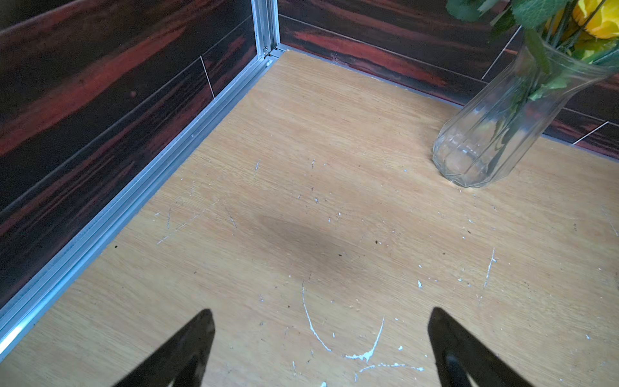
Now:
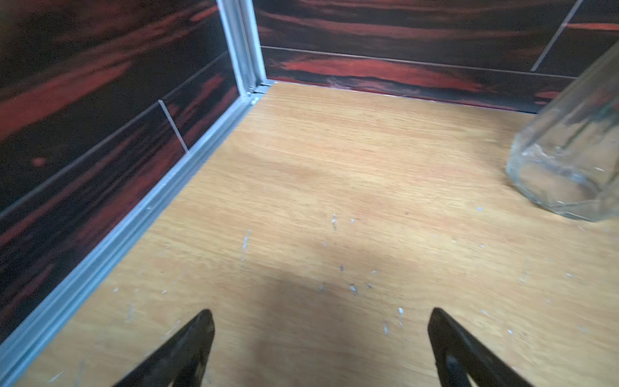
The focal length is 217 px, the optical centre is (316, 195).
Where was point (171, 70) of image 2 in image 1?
[209, 32]
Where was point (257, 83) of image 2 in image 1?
[272, 46]
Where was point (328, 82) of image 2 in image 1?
[331, 56]
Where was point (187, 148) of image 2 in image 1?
[214, 95]
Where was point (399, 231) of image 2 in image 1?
[351, 175]
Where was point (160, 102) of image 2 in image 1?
[200, 57]
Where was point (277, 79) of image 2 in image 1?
[289, 45]
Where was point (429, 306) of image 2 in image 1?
[355, 214]
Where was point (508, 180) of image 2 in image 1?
[432, 156]
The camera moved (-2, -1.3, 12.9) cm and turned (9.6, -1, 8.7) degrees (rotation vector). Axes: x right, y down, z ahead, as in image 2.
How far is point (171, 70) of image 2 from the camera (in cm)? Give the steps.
In image 1: (209, 32)
Lens distortion: small, but non-square pixels can throw off triangulation
Depth by eye: about 28.3 cm
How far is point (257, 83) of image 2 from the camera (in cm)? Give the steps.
In image 1: (272, 46)
Lens distortion: small, but non-square pixels can throw off triangulation
Depth by eye: about 43.6 cm
